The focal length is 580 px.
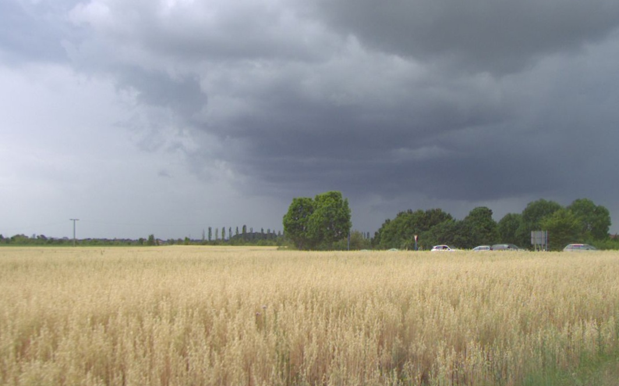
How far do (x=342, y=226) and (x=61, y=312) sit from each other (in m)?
69.0

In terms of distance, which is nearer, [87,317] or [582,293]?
[87,317]

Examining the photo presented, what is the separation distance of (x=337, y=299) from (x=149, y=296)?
2152 mm

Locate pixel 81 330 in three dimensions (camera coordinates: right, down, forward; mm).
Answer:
(-2030, 1175, 4983)

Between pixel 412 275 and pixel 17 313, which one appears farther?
pixel 412 275

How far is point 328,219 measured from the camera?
72049mm

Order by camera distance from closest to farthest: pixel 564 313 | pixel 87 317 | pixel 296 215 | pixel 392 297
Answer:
pixel 87 317
pixel 392 297
pixel 564 313
pixel 296 215

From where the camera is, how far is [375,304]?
21.7ft

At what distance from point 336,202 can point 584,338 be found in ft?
214

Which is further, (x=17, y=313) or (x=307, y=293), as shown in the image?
(x=307, y=293)

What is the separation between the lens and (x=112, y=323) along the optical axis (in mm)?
4684

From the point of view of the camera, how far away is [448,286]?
7.89m

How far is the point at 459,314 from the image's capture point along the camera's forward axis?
6.84m

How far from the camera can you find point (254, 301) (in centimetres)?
593

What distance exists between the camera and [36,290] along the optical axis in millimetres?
6215

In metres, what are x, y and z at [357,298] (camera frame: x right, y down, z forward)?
(0.56, 1.21, 6.83)

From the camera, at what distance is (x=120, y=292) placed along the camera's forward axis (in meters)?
5.95

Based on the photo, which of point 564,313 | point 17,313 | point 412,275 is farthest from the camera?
point 412,275

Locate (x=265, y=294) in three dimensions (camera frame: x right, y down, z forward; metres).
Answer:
(-0.49, 1.07, 6.27)

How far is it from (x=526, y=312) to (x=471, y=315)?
4.42 ft

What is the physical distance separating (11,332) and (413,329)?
4.23 metres

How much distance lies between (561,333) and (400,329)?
1.96 metres

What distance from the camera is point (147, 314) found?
5006mm
